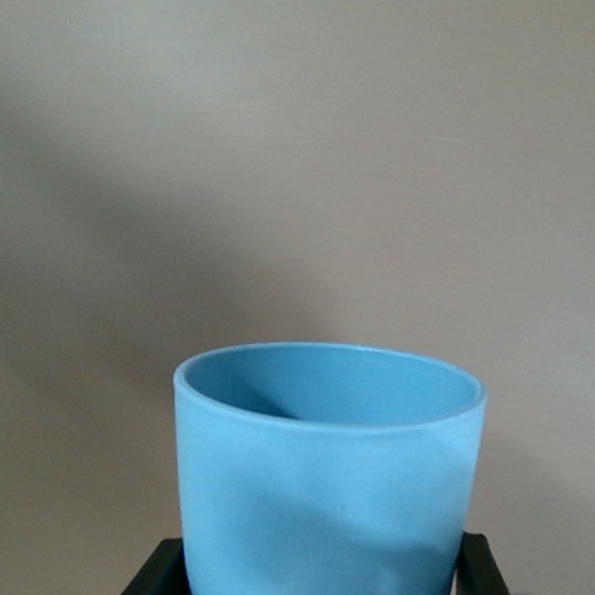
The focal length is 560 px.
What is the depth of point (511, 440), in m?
0.345
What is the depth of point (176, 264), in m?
0.347
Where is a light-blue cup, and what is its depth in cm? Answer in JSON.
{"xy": [325, 456], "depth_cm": 11.5}
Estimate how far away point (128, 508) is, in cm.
37.3
